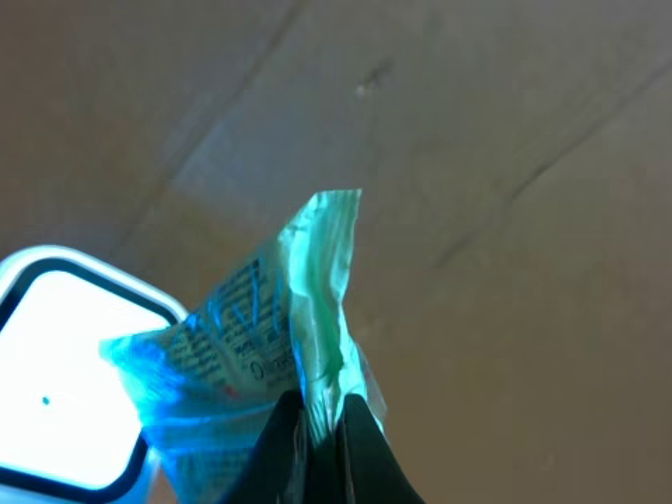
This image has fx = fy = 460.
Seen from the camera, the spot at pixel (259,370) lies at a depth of 11.3 cm.
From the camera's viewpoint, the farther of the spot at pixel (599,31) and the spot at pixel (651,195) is the spot at pixel (651,195).
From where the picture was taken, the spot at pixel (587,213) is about 24.2 cm away.
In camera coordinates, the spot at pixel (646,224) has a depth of 24.5 cm.
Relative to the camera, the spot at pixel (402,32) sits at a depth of 20.3 cm.
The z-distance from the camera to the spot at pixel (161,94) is 21.8 cm.
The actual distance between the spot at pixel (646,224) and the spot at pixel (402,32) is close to 16.6 cm.
